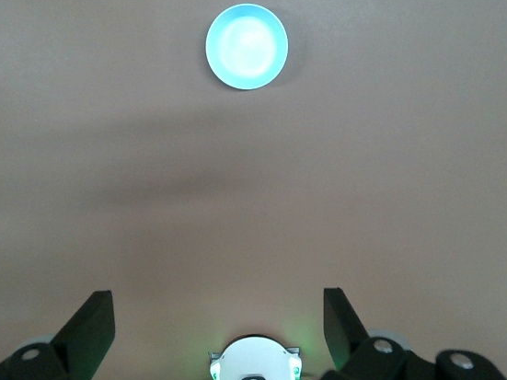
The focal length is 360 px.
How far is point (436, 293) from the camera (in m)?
0.68
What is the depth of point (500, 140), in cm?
58.8
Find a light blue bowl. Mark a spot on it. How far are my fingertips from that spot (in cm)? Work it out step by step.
Where the fingertips would meet: pixel (219, 294), depth ≈ 16.4 cm
Light blue bowl: pixel (247, 37), depth ≈ 54.6 cm
Ahead = object depth - fingertip depth = 54.6 - 16.4 = 38.2 cm
Right of the fingertips ≈ 1.8 cm
Down from the fingertips ≈ -25.6 cm
Straight-line distance = √(ahead² + right² + down²) = √(38.2² + 1.8² + (-25.6)²) = 46.0 cm
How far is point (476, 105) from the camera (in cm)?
57.2
